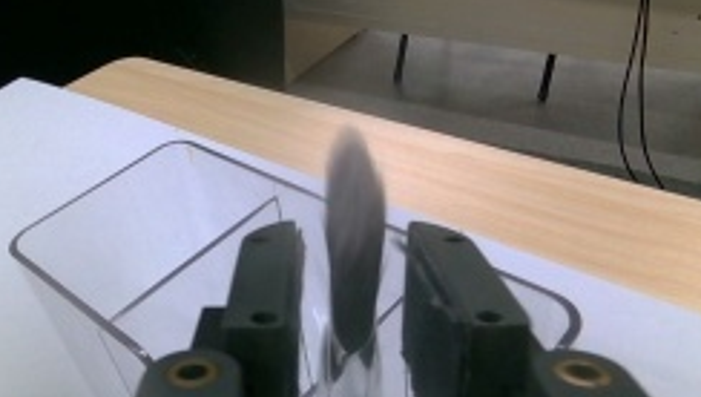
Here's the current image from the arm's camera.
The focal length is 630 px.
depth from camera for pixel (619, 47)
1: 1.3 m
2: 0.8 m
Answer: 1
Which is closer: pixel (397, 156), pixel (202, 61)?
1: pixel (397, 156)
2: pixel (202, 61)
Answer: 1
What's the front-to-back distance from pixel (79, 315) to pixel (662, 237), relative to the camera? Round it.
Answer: 0.2 m
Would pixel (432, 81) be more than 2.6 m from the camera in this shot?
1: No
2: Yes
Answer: 1
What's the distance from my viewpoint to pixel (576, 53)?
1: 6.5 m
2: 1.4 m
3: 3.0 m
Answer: 2
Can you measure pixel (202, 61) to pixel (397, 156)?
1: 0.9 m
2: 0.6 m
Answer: 1
